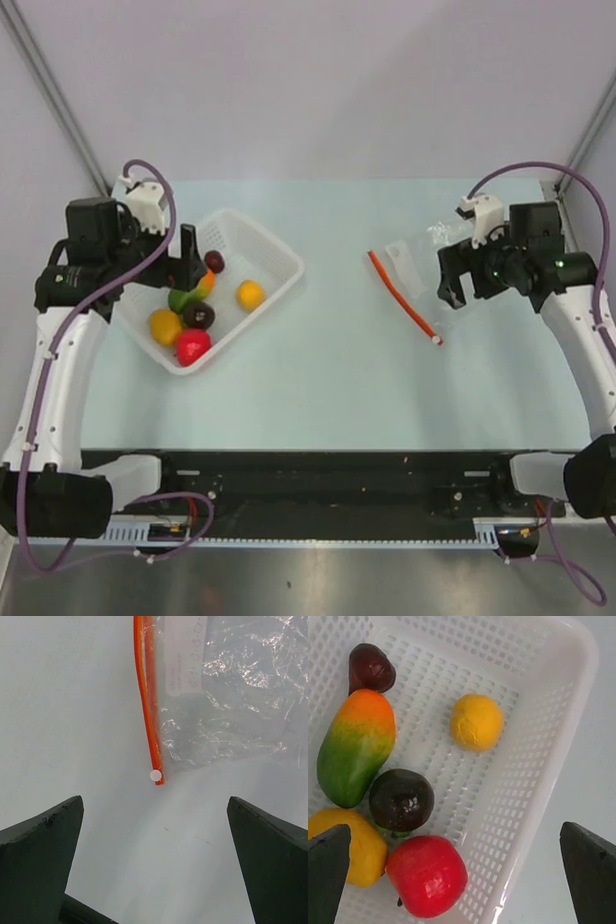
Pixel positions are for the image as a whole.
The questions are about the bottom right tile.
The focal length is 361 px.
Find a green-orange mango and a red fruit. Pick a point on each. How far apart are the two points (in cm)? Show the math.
Green-orange mango: at (355, 746), depth ≈ 34.4 cm
Red fruit: at (426, 875), depth ≈ 32.4 cm
Gap across the image ≈ 13.8 cm
Depth gap = 34.4 - 32.4 = 2.0 cm
Total distance = √(gap across the image² + depth gap²) = √(13.8² + 2.0²) = 13.9 cm
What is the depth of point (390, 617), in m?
0.403
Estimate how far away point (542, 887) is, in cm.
41.3
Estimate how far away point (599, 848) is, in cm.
11.1
